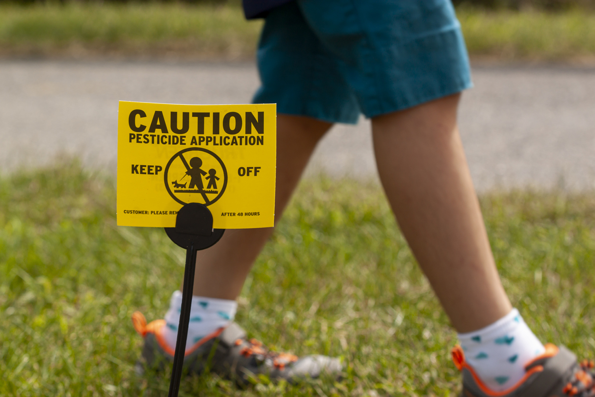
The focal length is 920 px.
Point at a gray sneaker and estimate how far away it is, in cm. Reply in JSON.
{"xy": [230, 356], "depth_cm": 98.3}
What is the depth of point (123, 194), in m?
0.69
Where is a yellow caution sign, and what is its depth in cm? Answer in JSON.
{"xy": [197, 163], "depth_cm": 69.3}
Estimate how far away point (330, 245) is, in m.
1.31
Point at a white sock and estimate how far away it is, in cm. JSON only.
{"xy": [501, 350], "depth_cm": 87.5}
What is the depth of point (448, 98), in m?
0.86
